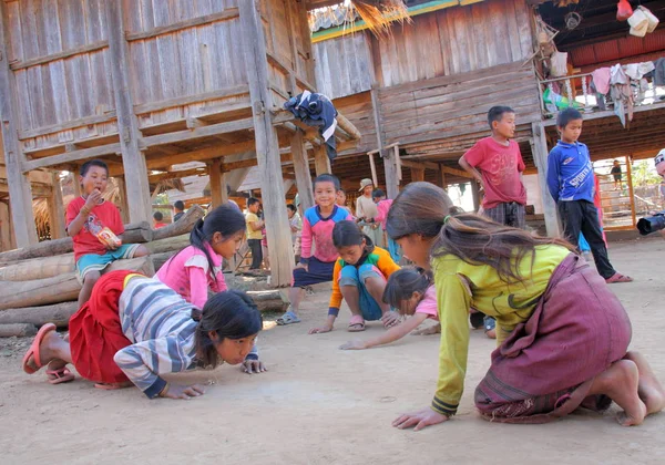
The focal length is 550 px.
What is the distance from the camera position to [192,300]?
3.22m

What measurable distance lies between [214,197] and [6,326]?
483 cm

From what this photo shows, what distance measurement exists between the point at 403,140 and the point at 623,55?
6.49 meters

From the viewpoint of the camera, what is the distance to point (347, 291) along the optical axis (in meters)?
4.34

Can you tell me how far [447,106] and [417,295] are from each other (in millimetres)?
8865

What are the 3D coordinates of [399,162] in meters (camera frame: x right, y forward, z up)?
(1.45, 11.91, 1.52)

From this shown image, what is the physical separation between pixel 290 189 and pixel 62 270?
10650 millimetres

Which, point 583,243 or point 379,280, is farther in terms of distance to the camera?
point 583,243

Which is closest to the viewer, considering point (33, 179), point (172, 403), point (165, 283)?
point (172, 403)

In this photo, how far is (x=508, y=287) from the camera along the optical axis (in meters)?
1.91

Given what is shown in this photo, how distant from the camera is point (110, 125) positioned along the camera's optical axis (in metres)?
7.38

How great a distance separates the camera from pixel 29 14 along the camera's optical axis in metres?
7.59

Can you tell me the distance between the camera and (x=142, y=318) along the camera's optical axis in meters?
2.79

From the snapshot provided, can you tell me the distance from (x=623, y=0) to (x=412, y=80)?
4.38 meters

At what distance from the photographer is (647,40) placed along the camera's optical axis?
1358 cm

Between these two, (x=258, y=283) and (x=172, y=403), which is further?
(x=258, y=283)

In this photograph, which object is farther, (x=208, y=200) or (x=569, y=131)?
(x=208, y=200)

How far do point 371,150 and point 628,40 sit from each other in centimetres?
720

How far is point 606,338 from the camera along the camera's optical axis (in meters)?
1.80

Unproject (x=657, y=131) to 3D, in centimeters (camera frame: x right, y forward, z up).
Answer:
(775, 1313, 242)

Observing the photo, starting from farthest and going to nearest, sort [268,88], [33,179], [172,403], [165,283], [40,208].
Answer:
1. [40,208]
2. [33,179]
3. [268,88]
4. [165,283]
5. [172,403]

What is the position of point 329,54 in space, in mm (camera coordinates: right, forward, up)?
(-63, 12586, 4061)

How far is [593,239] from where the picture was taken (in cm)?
524
